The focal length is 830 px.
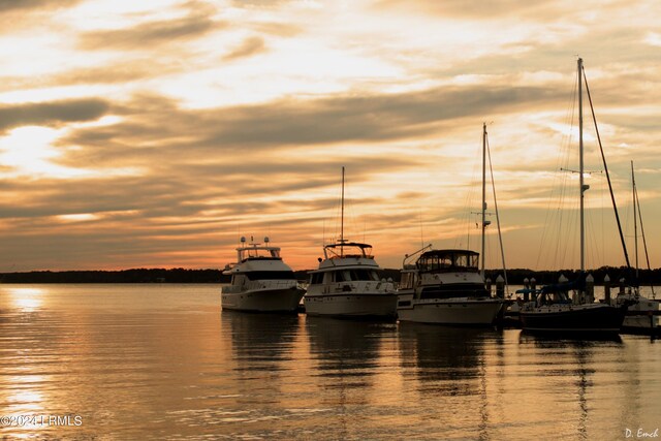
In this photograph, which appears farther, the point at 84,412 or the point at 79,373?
the point at 79,373

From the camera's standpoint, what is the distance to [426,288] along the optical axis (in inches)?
2172

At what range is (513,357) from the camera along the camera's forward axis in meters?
35.2

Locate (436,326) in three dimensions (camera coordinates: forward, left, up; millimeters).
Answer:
(53562, -6873, -6906)

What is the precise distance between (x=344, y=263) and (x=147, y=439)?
4515cm

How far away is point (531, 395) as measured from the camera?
24656mm

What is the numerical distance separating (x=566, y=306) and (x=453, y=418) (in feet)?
85.2

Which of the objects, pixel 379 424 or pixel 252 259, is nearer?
pixel 379 424

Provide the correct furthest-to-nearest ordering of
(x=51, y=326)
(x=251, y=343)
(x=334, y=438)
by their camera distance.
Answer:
(x=51, y=326) → (x=251, y=343) → (x=334, y=438)

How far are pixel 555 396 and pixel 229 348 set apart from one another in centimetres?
1977

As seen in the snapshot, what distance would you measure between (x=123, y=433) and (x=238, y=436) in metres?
2.73

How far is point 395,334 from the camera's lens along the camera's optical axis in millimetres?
48844

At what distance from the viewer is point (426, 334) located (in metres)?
48.1

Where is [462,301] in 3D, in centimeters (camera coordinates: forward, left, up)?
(5181, -827, -506)

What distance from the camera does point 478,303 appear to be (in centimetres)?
5125

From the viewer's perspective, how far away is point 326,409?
71.7 ft

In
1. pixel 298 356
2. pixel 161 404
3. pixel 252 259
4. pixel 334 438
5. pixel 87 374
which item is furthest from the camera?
pixel 252 259

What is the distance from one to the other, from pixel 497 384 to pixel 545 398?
3.03 meters

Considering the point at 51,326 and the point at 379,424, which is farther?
the point at 51,326

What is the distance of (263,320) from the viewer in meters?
67.4

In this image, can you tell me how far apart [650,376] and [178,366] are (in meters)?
17.4

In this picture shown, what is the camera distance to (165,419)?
20.5 metres

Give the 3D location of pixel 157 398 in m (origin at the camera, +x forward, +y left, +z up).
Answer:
(23.69, 4.97, -5.10)
